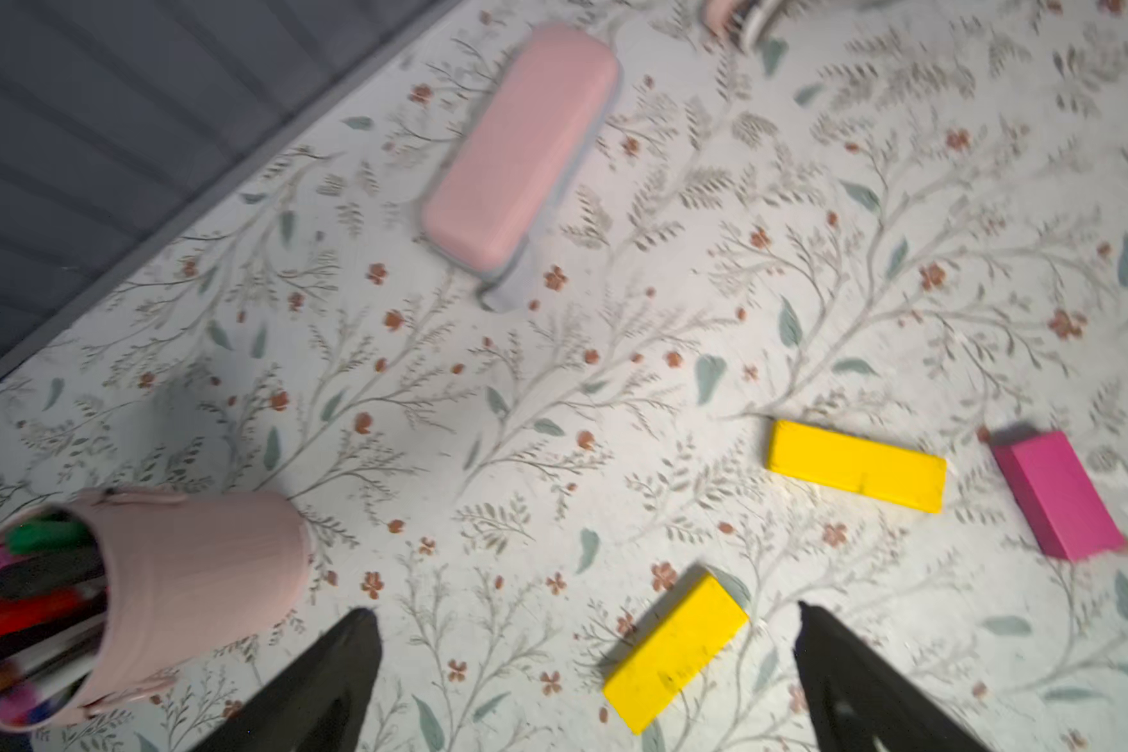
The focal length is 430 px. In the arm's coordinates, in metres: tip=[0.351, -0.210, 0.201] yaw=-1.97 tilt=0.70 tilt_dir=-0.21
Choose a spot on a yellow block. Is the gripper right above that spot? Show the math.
Yellow block: pixel (676, 650)
Going straight down, the gripper lands at: (629, 535)
Gap right in the picture ≈ 0.026 m
Gap up in the picture ≈ -0.056 m
Picture right, in the arm's axes = (cos(yaw), sin(yaw)) = (cos(-1.97), sin(-1.97)) = (-0.389, -0.921)
Picture up, in the arm's axes = (-sin(yaw), cos(yaw)) = (0.921, -0.389)
Move = gap right × picture right + gap up × picture up = 0.026 × (-0.389, -0.921) + (-0.056) × (0.921, -0.389) = (-0.062, -0.002) m
Target = tip + move = (0.351, -0.210) + (-0.062, -0.002) = (0.289, -0.212) m
Distance to move = √((-0.062)² + (-0.002)²) = 0.062 m
Lined up (within 0.02 m)? 0.062 ≥ 0.02, so no
